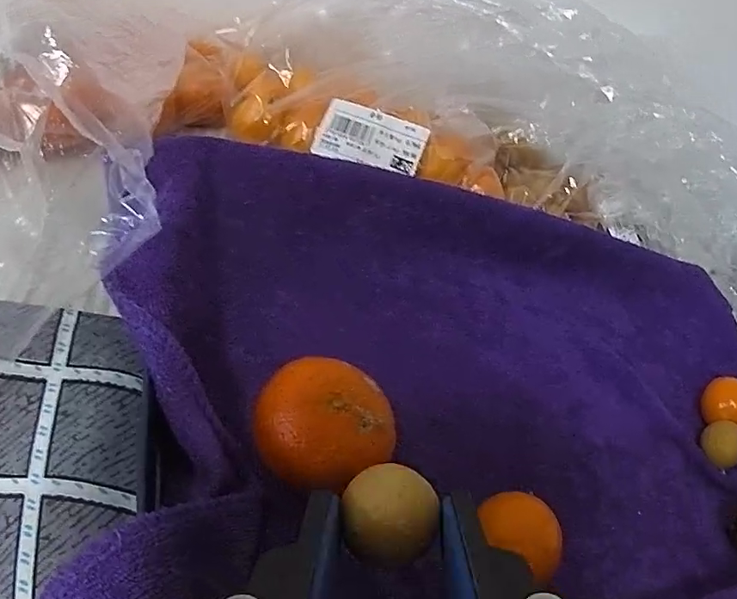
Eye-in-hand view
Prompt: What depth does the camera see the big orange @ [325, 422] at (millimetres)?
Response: around 135mm

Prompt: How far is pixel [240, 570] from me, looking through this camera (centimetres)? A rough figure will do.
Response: around 12cm

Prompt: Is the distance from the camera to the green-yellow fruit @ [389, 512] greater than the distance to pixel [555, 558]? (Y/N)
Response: N

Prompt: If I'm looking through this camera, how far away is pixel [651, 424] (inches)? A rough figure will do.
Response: around 9in

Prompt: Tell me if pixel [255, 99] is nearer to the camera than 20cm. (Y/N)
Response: N

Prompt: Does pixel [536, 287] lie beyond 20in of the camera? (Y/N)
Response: N

